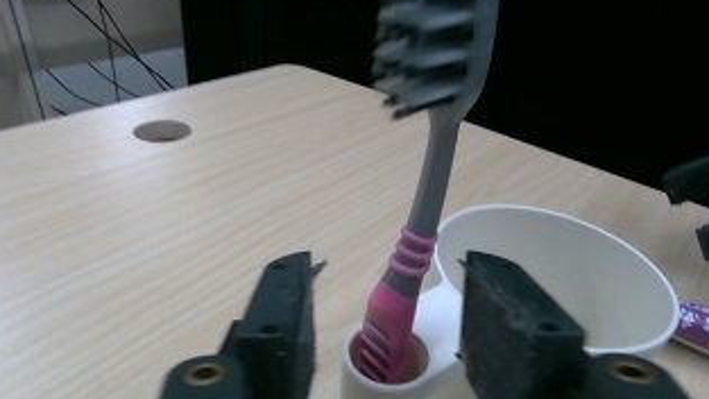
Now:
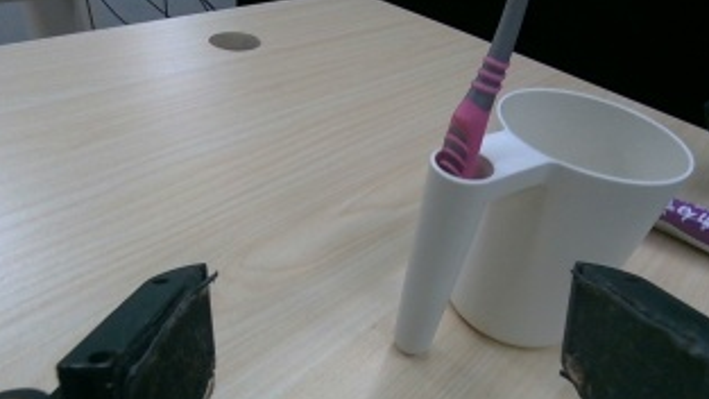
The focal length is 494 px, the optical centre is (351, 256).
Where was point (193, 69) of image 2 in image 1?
[113, 169]
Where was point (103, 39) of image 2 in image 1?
[12, 142]
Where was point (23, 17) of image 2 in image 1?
out of view
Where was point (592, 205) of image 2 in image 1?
hidden
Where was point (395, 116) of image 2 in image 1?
[337, 207]
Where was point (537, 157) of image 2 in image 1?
hidden
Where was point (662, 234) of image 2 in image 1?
hidden
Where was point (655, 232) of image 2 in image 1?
hidden
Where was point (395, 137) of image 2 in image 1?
[338, 233]
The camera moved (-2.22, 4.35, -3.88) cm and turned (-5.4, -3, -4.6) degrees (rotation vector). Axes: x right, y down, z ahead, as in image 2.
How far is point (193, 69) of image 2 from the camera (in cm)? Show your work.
Same point in image 1: (113, 169)
Lens distortion: small
Corrected for the turn = (113, 169) rotated by (5.4, 3, 4.6) degrees = (149, 105)
Disparity in x = 149 − 193 = -44 px
Pixels from centre = 149 − 351 = -202 px
Depth = (focal length × move right − pixels from centre × move ahead) ÷ disparity = (494 × (-2.22) − (-202) × (-3.88)) ÷ (-44) = (-1096.68 − 783.76) ÷ (-44) = -1880.44 ÷ (-44) = 42.7 cm
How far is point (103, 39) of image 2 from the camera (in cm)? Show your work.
Same point in image 1: (12, 142)
Lens distortion: small
Corrected for the turn = (12, 142) rotated by (5.4, 3, 4.6) degrees = (52, 70)
Disparity in x = 52 − 103 = -51 px
Pixels from centre = 52 − 351 = -299 px
Depth = (focal length × move right − pixels from centre × move ahead) ÷ disparity = (494 × (-2.22) − (-299) × (-3.88)) ÷ (-51) = (-1096.68 − 1160.12) ÷ (-51) = -2256.8 ÷ (-51) = 44.3 cm
